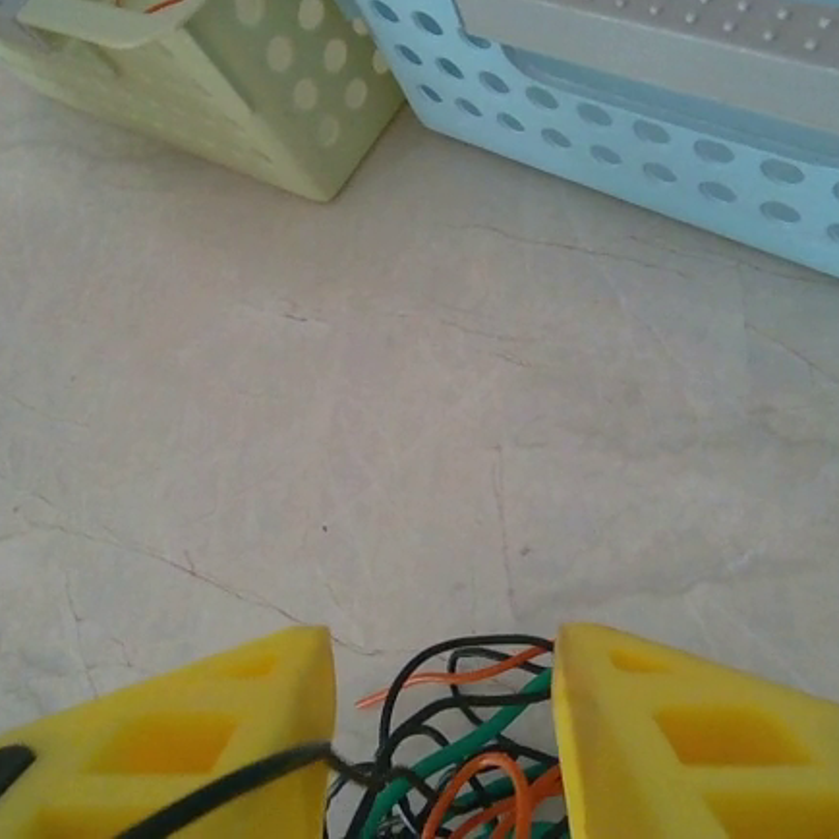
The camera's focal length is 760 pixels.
If you pull the yellow-green basket seen at column 209, row 28 toward the centre of the photo, on which side of it are you, right or left?
(a) right (b) left
a

Moving the yellow-green basket seen at column 209, row 28 which way, right or left, would make it less off-centre in the picture?
(a) left (b) right
b

Which half of the frame is the better place to drop a tool that must not touch the part of the blue basket seen at column 691, row 126, right or left?
(a) left (b) right
a

